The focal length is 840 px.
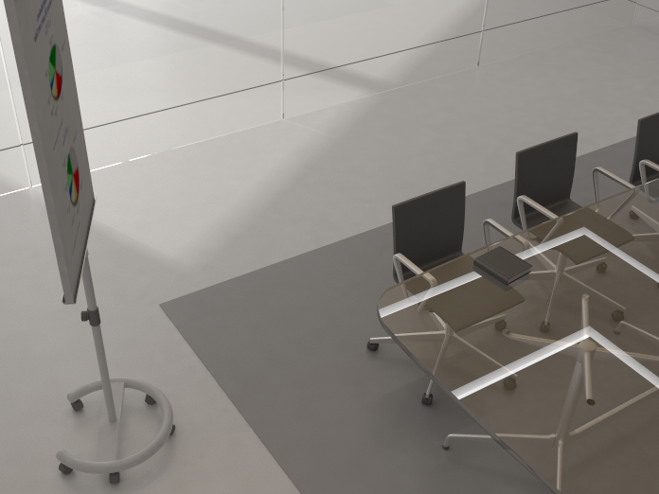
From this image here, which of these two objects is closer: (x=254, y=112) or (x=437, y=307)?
(x=437, y=307)

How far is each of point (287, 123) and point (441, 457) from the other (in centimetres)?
320

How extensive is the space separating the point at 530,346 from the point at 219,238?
2.30m

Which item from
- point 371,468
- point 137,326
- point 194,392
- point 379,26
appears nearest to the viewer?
point 371,468

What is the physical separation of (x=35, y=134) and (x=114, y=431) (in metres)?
1.58

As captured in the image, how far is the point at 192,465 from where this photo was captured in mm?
3553

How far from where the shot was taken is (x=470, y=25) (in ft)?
22.2

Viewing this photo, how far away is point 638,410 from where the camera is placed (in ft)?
9.56

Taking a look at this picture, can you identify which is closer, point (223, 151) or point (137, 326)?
point (137, 326)

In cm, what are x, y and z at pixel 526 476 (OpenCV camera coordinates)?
(84, 97, 356)

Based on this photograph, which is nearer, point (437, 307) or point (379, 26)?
point (437, 307)

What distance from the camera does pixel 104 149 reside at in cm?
550

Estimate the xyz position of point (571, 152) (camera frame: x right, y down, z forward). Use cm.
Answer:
(126, -49, 443)

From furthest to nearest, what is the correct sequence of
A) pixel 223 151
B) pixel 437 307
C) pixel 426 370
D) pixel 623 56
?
1. pixel 623 56
2. pixel 223 151
3. pixel 437 307
4. pixel 426 370

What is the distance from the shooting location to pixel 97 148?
17.9 ft

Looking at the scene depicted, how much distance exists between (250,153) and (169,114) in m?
0.60

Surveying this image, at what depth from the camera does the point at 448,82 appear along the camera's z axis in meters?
6.79

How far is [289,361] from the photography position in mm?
4090

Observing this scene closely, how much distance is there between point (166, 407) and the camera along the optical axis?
144 inches

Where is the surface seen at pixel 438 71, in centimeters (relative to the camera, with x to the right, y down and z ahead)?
(88, -141, 684)

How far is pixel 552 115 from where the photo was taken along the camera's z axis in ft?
20.9

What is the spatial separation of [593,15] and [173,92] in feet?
13.2

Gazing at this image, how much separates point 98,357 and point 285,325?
1181mm
